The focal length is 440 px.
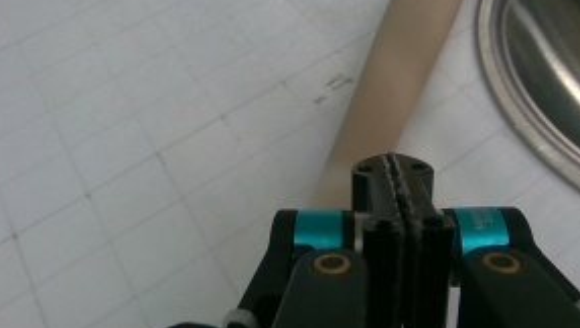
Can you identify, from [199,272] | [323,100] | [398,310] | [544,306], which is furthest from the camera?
[323,100]

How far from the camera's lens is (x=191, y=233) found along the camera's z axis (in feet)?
0.441

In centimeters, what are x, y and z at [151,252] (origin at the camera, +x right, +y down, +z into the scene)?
(-4.0, 2.6, 13.4)

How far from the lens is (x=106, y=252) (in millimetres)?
136

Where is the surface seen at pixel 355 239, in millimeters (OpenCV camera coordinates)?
(12, 14, 79)

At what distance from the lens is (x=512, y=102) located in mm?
136

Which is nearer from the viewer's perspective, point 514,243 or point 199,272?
point 514,243

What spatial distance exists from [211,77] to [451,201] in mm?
93

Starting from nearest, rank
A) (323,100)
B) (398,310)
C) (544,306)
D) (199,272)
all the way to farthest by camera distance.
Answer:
(544,306)
(398,310)
(199,272)
(323,100)

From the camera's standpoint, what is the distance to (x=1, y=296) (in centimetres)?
13.5

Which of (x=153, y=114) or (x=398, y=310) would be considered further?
(x=153, y=114)

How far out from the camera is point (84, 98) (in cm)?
16.6

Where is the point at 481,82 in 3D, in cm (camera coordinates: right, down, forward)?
(6.5, -2.8, 14.3)

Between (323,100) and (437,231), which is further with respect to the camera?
(323,100)

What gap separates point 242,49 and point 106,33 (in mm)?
55

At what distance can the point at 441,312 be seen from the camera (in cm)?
7.4

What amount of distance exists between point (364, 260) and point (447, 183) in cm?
7.2

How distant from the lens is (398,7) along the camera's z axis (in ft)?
0.470

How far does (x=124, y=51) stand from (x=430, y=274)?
146 mm

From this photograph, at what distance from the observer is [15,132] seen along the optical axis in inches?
6.42

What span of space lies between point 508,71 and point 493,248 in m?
0.094

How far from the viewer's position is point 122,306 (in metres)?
0.128
